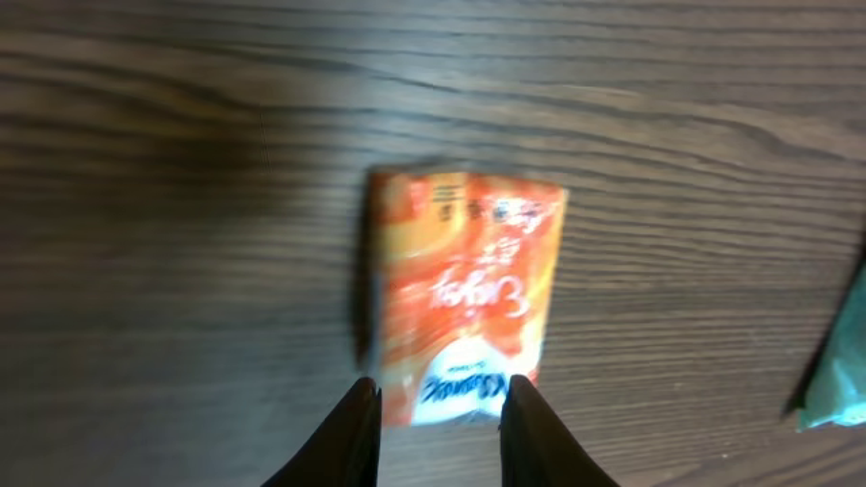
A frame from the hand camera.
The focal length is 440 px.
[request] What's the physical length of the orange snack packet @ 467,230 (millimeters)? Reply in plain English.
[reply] I'd put the orange snack packet @ 467,230 at 71 mm.
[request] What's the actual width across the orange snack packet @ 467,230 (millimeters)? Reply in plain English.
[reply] That'd be about 51 mm.
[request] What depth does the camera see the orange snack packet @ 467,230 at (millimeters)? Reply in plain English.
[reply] Its depth is about 117 mm.
